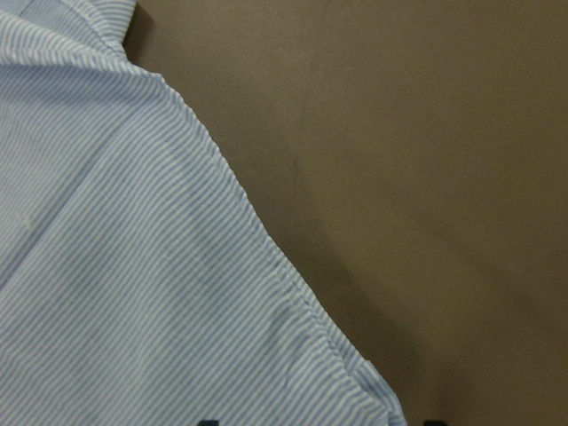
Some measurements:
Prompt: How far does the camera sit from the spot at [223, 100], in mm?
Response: Roughly 186 mm.

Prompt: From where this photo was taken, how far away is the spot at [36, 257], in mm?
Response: Roughly 169 mm.

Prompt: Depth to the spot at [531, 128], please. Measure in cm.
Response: Roughly 16.0 cm.

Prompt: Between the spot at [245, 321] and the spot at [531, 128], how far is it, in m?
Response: Roughly 0.134 m.

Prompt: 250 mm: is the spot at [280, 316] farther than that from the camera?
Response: No.

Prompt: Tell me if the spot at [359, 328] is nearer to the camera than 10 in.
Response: Yes.

